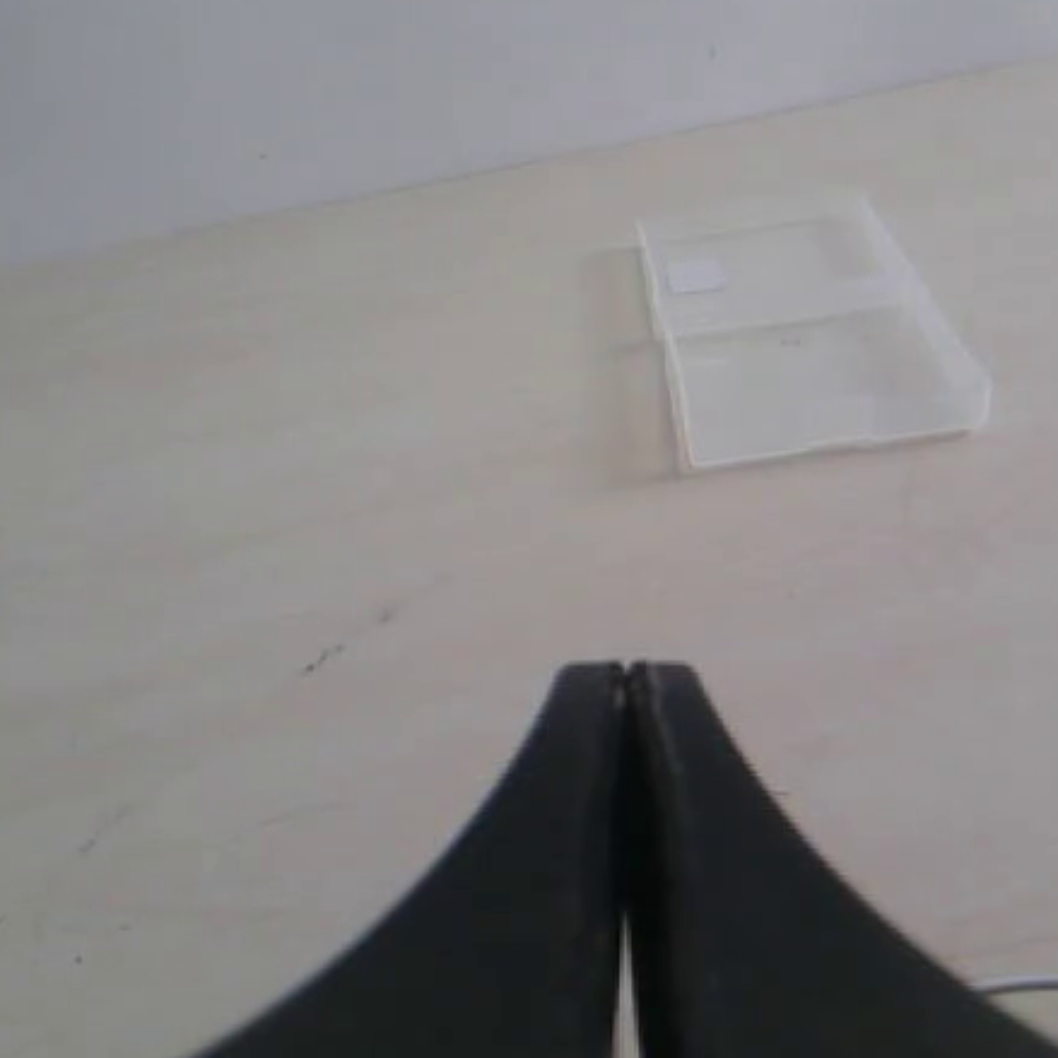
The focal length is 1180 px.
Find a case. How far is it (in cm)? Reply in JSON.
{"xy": [806, 336], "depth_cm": 49.4}
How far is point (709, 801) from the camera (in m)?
0.09
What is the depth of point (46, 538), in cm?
44.3
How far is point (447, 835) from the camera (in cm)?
31.7
